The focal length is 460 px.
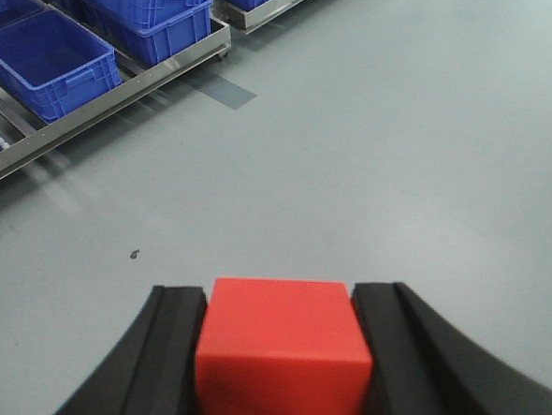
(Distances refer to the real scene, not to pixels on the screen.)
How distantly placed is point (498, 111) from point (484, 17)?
2.380ft

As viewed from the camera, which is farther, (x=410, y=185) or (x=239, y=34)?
(x=239, y=34)

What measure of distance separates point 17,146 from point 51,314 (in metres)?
0.564

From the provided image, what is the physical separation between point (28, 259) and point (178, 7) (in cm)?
102.0

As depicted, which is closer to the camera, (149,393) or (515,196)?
(149,393)

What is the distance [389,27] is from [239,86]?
0.821 m

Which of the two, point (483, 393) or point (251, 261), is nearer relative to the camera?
point (483, 393)

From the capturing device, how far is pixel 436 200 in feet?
4.906

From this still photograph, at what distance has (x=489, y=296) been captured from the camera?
1.272 meters

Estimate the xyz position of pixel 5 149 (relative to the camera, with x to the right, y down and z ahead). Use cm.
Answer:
(-85.8, -18.5, 147.6)

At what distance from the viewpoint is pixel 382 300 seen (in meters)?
0.118

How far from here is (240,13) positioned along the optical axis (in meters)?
2.077

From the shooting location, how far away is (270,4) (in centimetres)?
209.0

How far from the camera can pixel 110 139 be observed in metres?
1.893

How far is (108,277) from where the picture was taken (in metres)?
1.395

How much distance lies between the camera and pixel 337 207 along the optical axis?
1513 millimetres

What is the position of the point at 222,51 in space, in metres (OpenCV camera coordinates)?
(-0.244, -0.709, 2.079)

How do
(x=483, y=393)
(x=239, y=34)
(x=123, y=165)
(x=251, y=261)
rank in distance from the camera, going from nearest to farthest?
1. (x=483, y=393)
2. (x=251, y=261)
3. (x=123, y=165)
4. (x=239, y=34)

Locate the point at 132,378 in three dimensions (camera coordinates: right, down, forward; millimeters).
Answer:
(-28, 33, 92)

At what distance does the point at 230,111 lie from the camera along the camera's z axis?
194.8cm

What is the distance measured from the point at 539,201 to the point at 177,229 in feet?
3.747

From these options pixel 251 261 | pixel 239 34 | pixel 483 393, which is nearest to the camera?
pixel 483 393

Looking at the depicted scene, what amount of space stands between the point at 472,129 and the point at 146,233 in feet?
4.017
